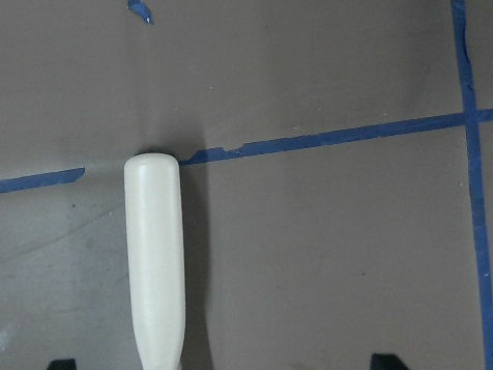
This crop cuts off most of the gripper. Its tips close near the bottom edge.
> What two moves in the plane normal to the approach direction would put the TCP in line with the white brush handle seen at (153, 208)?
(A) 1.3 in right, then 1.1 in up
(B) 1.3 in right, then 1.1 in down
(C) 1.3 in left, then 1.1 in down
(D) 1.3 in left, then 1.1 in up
(D) 1.3 in left, then 1.1 in up
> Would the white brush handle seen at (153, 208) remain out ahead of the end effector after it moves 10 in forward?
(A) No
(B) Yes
(A) No
